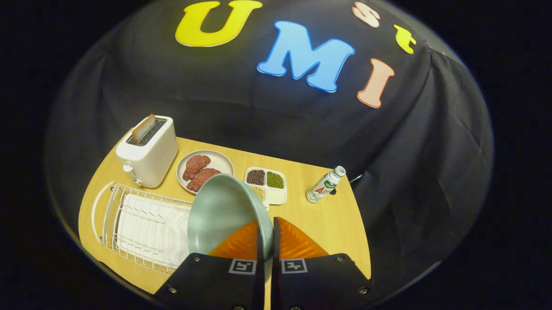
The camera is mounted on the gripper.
The spot at [153, 107] or the spot at [301, 153]: which one is nearer the camera? Reply in plain English.
For the spot at [153, 107] versus the spot at [301, 153], closer to the camera is the spot at [153, 107].
camera to the wooden table seen at [324, 218] longer than camera to the spot at [150, 142]?
Yep
Let me know the depth of the spot at [231, 101]. Give it in millimetres. Reply in plain English.
The spot at [231, 101] sits 574mm from the camera.
Assess if the spot at [230, 249] is at a larger distance from the camera than the spot at [310, 223].
Nope
How far back from the lens is the spot at [209, 79]? Give it in millimetres. Reply in plain English.
The scene depth at the spot at [209, 79] is 483mm.
